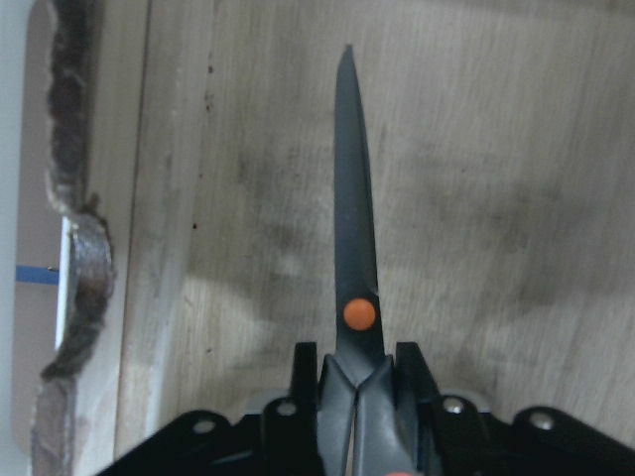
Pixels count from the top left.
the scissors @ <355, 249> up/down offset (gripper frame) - Up by 55 millimeters
